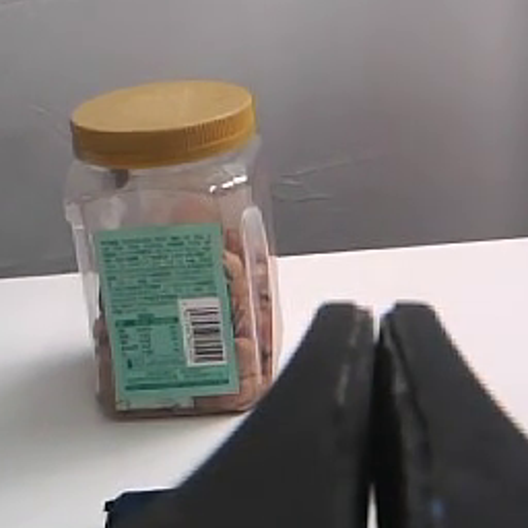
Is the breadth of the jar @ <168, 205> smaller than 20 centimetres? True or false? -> True
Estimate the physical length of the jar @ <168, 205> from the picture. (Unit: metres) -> 0.186 metres
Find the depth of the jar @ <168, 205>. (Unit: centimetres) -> 51.8 centimetres
